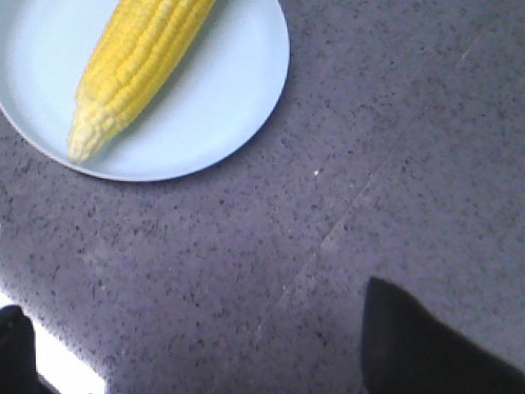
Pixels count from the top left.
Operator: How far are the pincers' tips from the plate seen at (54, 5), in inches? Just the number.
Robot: 11.4
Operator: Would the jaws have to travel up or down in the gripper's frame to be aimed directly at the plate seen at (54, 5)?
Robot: up
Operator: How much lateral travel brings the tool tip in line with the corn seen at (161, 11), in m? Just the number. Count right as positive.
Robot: -0.022
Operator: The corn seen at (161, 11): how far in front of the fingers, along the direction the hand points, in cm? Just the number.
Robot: 21.0
